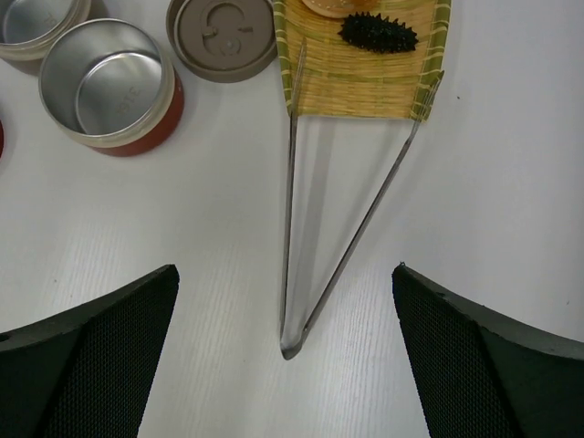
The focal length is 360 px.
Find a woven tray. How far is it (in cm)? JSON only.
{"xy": [349, 81], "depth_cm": 33.6}
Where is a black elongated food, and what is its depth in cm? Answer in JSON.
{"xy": [366, 31], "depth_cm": 33.2}
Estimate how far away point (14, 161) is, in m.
0.350
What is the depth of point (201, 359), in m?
0.322
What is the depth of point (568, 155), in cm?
34.4
